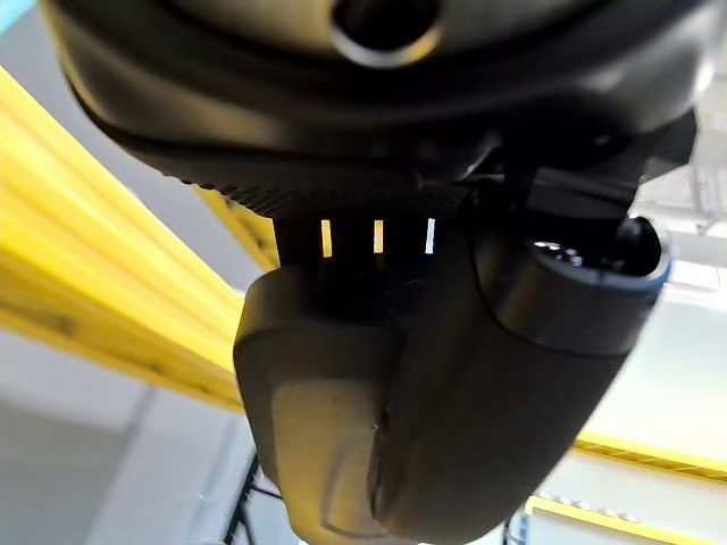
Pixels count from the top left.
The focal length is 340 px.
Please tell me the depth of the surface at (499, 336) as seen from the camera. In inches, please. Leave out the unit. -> 2.4
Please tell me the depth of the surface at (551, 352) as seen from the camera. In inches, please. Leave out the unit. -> 2.4
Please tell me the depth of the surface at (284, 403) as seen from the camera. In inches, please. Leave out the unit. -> 3.8
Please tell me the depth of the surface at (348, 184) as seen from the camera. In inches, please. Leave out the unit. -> 2.4
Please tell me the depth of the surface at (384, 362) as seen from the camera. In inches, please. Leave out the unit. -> 3.5
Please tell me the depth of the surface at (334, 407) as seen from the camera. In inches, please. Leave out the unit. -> 3.8
